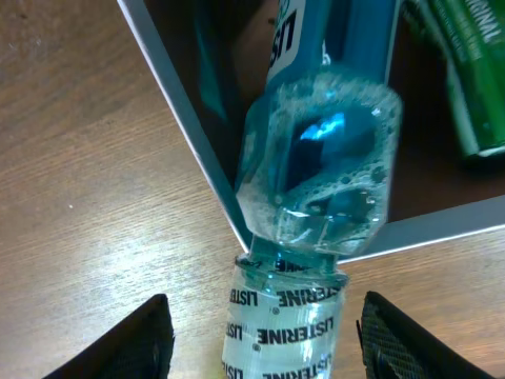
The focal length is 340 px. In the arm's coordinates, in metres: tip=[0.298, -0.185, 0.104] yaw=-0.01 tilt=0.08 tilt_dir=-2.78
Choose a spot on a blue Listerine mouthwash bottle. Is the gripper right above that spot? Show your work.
Blue Listerine mouthwash bottle: pixel (290, 330)
Going straight down, the gripper lands at: (266, 310)
Offset right in the image: about 0.007 m
Offset up in the image: about 0.003 m
Image right, in the arm's axes = (cos(yaw), sin(yaw)) = (cos(-0.01), sin(-0.01)) = (1.000, -0.010)
Image up, in the arm's axes = (-sin(yaw), cos(yaw)) = (0.010, 1.000)
Move = offset right * image right + offset up * image up = 0.007 * (1.000, -0.010) + 0.003 * (0.010, 1.000) = (0.007, 0.003) m
Goal = tip + move = (0.298, -0.185) + (0.007, 0.003) = (0.305, -0.182) m
Length of the move = sqrt(0.007^2 + 0.003^2) = 0.008 m
Lined up (within 0.02 m)? 0.008 < 0.02, so yes
